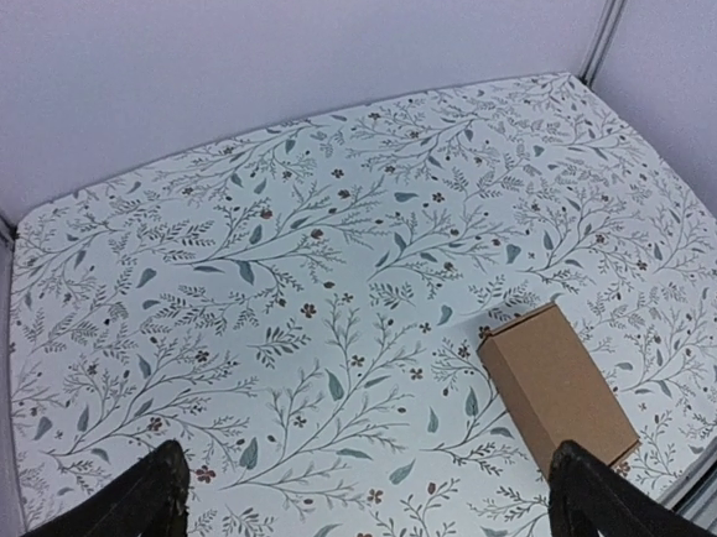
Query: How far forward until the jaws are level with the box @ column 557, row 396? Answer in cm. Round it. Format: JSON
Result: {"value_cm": 21}
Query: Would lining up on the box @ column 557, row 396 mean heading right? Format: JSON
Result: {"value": true}
